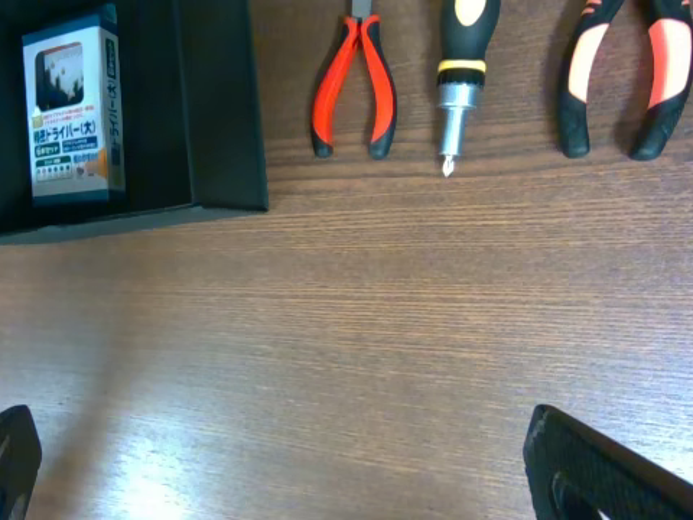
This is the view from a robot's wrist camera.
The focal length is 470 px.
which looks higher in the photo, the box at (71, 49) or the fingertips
The box at (71, 49) is higher in the photo.
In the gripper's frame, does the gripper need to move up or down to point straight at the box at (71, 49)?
It's up.
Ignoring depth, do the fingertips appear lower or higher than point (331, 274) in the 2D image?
In the 2D image, the fingertips appear lower than point (331, 274).
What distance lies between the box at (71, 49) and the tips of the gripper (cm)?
roughly 34.8cm
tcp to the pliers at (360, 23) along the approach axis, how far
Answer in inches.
9.4in ahead.
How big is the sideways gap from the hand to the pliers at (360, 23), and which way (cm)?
Looks like 4.2cm to the right.
